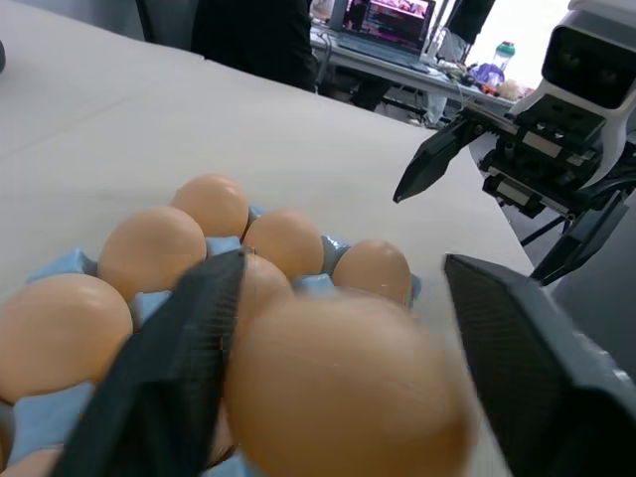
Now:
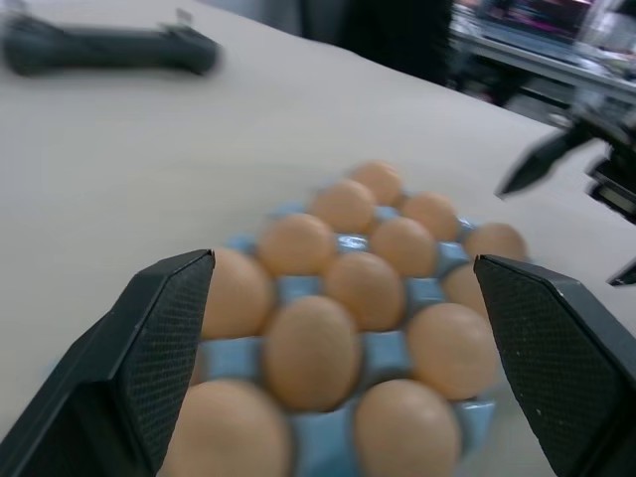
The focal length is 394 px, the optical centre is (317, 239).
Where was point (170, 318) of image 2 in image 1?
on the gripper
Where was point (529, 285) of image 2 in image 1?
on the gripper
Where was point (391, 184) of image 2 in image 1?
[231, 200]
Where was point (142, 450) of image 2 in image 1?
on the gripper
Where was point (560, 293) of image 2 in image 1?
on the gripper
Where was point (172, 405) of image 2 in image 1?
on the gripper
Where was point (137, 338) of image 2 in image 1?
on the gripper
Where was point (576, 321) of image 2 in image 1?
on the gripper
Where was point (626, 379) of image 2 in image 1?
on the gripper
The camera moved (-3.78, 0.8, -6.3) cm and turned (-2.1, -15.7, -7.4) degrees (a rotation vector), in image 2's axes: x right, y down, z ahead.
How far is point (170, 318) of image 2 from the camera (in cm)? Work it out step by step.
Same point in image 1: it moves with the camera, so can't triangulate
Depth by eye ≈ 7.4 cm
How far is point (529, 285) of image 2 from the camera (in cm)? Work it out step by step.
Same point in image 1: it moves with the camera, so can't triangulate
Depth by eye ≈ 8.0 cm
